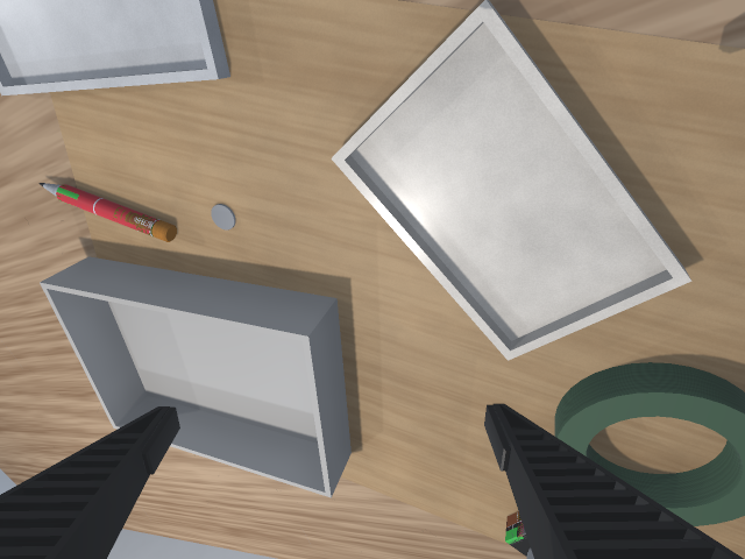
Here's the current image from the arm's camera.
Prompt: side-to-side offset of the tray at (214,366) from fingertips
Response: 12.6cm to the left, roughly.

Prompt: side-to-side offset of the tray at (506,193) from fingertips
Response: 8.1cm to the right, roughly.

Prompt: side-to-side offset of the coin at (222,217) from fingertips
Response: 8.9cm to the left, roughly.

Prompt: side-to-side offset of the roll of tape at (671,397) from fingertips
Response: 16.7cm to the right, roughly.

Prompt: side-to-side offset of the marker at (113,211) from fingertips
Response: 17.4cm to the left, roughly.

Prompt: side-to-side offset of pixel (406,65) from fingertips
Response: 2.9cm to the right, roughly.

